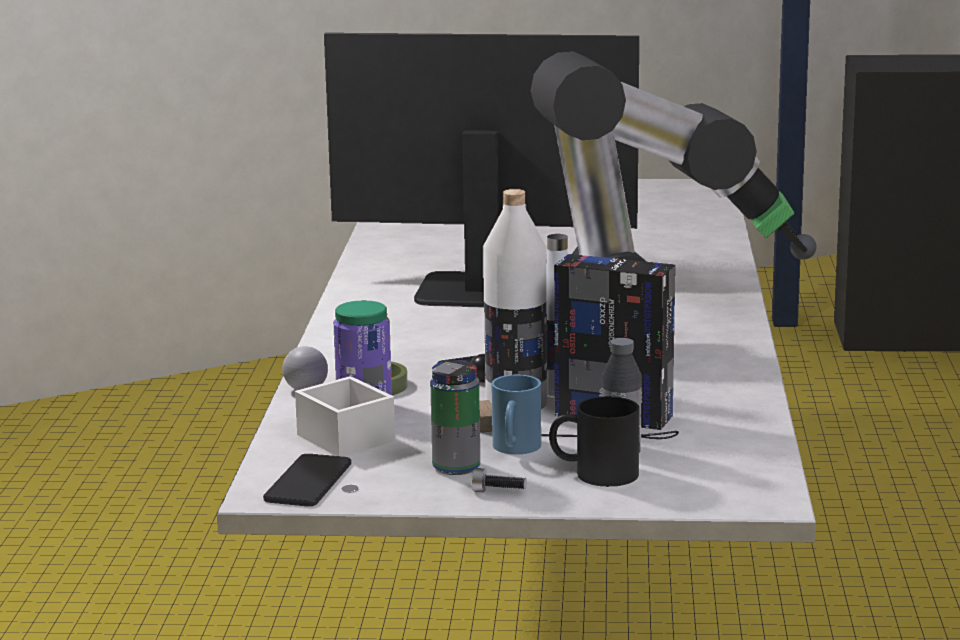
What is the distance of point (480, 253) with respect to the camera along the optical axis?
3.182 metres

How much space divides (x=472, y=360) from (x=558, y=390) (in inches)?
7.38

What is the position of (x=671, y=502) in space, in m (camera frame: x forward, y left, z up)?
(2.395, -0.240, -0.229)

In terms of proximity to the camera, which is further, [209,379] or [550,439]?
[209,379]

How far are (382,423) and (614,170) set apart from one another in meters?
0.529

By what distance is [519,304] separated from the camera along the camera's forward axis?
104.04 inches

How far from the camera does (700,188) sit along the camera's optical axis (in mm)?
3867

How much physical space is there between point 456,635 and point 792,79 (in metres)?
2.234

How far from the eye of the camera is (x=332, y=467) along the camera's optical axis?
98.39 inches

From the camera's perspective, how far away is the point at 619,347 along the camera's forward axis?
249.9 cm

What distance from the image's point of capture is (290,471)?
248.9cm

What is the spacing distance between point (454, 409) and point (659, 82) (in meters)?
3.514

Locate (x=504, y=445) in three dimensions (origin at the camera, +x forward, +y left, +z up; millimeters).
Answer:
(2553, -33, -168)

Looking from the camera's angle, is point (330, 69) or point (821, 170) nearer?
point (330, 69)

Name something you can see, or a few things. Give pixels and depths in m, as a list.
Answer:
- box (606, 315): 2.604 m
- monitor (454, 136): 3.152 m

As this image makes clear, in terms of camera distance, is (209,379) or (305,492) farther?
(209,379)

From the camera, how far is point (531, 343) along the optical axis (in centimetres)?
266.6

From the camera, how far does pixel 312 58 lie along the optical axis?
5259 mm
